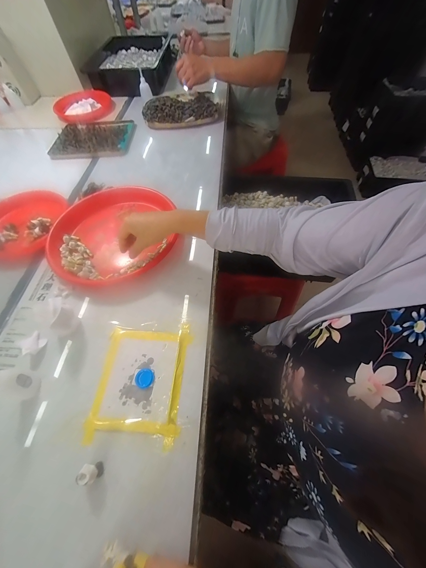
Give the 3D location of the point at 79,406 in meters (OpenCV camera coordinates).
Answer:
(-0.212, 0.195, 0.336)

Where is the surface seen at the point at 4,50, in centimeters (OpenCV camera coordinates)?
(-78.9, -88.2, 80.2)

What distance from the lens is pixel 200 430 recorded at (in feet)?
1.029

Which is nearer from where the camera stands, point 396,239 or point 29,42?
point 396,239

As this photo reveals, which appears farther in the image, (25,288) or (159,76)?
(159,76)

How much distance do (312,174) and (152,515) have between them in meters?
2.477

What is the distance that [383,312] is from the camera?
0.205 metres

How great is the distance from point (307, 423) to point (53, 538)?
0.348 m

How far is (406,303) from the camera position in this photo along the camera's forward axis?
0.613 feet

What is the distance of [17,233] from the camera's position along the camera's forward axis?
1.768 feet

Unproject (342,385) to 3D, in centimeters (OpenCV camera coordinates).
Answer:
(13.6, 10.7, 22.3)

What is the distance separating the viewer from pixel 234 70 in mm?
805

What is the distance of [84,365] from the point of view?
37.1 centimetres

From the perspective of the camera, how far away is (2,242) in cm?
51.5

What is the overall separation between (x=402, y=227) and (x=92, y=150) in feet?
2.945

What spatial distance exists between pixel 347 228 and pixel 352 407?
0.633 feet

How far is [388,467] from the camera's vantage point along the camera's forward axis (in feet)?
0.550

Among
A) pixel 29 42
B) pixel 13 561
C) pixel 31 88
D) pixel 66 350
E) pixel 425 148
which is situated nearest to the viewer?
pixel 13 561

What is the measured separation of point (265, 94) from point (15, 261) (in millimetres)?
1292

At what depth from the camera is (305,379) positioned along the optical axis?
27.1 cm

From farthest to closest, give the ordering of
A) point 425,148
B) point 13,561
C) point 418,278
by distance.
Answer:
point 425,148 > point 13,561 > point 418,278

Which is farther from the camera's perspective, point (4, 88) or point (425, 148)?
point (425, 148)

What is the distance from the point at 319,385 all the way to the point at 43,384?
42.2 centimetres
